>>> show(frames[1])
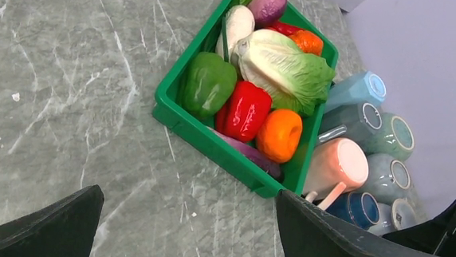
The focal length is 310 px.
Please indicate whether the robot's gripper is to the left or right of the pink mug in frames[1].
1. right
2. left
2

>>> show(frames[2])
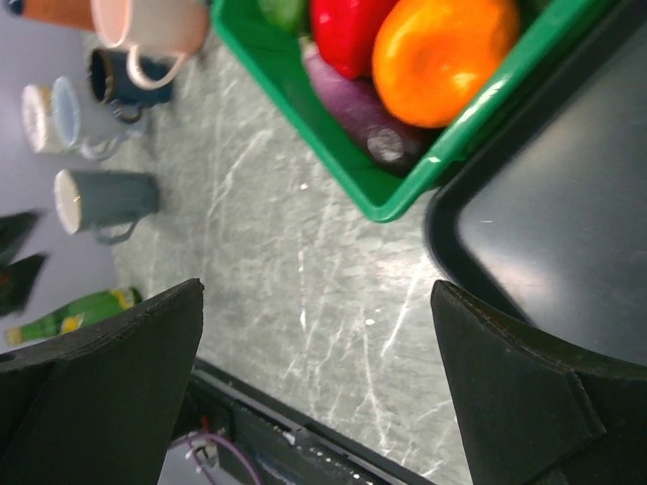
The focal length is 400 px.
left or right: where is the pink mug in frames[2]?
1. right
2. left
2

